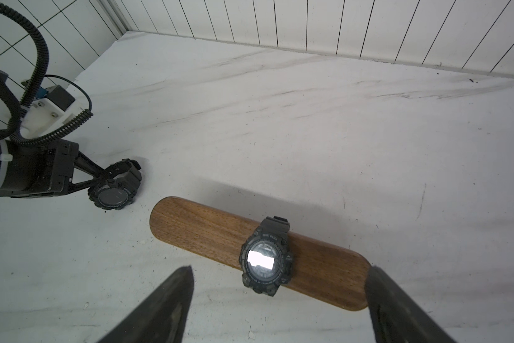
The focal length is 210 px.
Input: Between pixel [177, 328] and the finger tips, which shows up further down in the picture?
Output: pixel [177, 328]
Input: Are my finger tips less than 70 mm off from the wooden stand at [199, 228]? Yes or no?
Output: no
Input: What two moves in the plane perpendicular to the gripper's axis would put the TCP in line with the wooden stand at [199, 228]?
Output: left 92 mm and down 83 mm
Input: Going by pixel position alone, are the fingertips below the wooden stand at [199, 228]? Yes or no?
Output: yes
